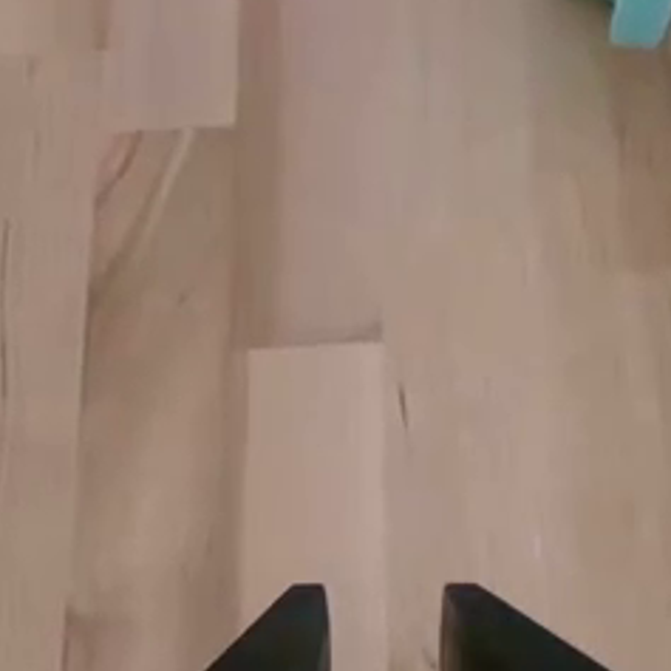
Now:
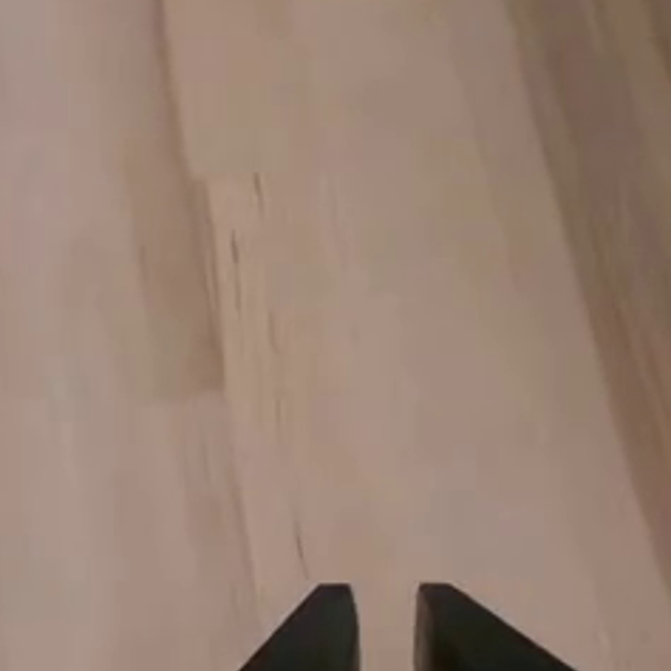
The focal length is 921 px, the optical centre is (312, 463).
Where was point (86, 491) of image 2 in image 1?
[550, 345]
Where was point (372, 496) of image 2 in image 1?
out of view
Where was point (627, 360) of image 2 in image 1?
out of view
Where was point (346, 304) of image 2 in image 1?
out of view
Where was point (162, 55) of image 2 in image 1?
out of view
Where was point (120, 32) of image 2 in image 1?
out of view
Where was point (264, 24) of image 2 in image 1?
out of view
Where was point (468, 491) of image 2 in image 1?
out of view
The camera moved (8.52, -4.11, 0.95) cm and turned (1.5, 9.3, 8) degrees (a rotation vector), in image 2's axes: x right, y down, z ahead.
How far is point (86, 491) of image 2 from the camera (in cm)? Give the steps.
Same point in image 1: (550, 345)
Lens distortion: small
Without the rotation = (550, 345) rotated by (-1.5, -9.3, -8) degrees = (379, 351)
Parallax in x = 379 − 86 = 293 px
Pixels from centre = 379 − 312 = 67 px
Depth = (focal length × move right − pixels from centre × move ahead) ÷ parallax = (921 × 8.52 − 67 × 0.95) ÷ 293 = (7846.92 − 63.65) ÷ 293 = 7783.27 ÷ 293 = 26.6 cm
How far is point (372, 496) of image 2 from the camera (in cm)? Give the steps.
Same point in image 1: out of view, so can't triangulate
Estimated depth ≈ 26.3 cm
